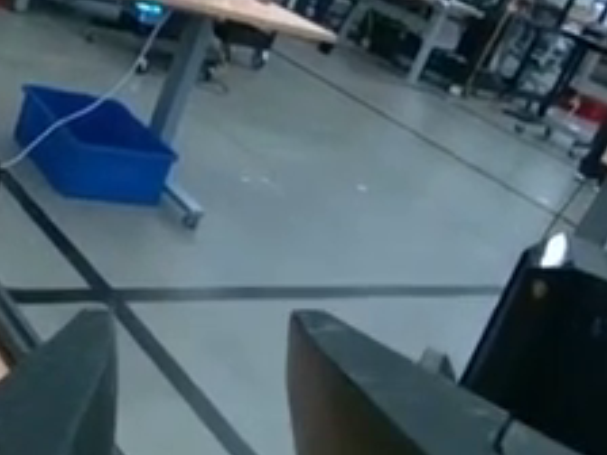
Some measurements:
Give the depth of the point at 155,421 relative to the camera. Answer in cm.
About 196.0 cm from the camera.
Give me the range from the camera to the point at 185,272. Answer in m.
2.712 m from the camera.
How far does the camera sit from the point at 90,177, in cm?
Depth: 288.4 cm.
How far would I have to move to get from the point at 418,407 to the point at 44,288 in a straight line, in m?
2.300 m
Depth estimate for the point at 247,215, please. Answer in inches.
It's 132.4 in away.
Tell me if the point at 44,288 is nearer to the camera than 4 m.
yes
